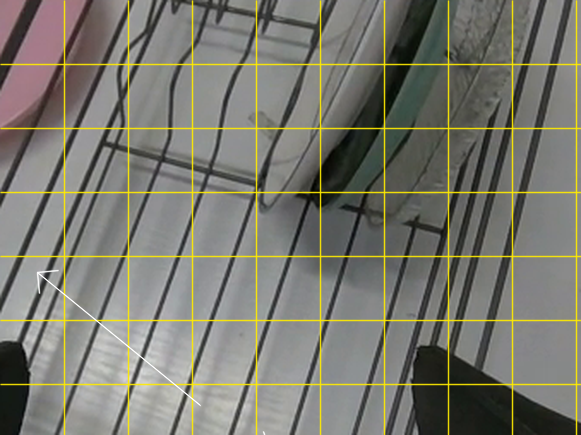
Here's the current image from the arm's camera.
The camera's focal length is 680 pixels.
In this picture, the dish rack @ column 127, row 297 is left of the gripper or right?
Left.
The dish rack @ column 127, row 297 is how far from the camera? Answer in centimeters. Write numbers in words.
Forty centimetres.
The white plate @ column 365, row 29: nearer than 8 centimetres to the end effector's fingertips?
No.
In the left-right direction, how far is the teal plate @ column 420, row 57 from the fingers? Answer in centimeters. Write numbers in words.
Seven centimetres right.
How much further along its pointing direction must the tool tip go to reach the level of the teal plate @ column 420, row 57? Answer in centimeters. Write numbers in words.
Fifteen centimetres.
